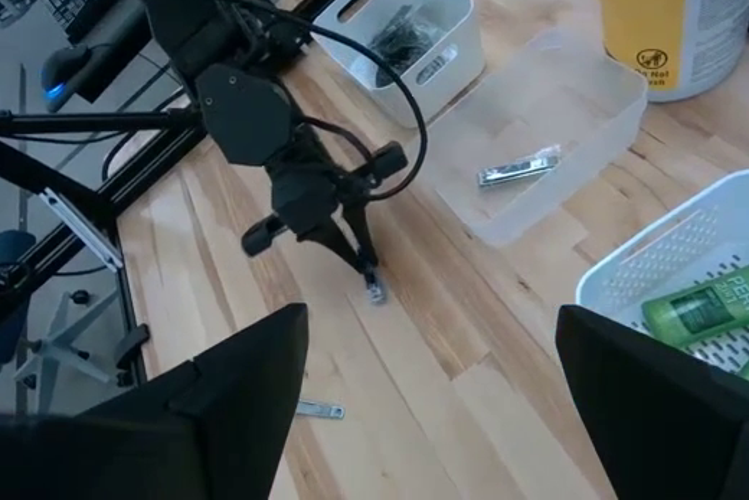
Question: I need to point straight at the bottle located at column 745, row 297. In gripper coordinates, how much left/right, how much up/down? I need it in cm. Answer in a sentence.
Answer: Shift 22.8 centimetres right and 8.6 centimetres down.

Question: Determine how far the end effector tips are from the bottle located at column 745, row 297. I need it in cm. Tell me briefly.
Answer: Around 30.3 centimetres to the bottle located at column 745, row 297.

